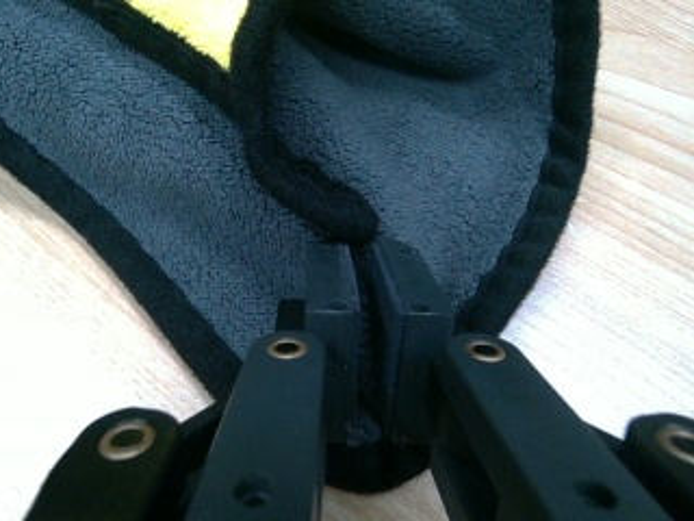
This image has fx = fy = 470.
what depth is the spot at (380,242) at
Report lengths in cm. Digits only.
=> 9.7
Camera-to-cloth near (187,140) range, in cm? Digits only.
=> 10.8
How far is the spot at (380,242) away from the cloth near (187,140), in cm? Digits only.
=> 5.2
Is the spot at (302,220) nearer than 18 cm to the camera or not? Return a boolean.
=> true
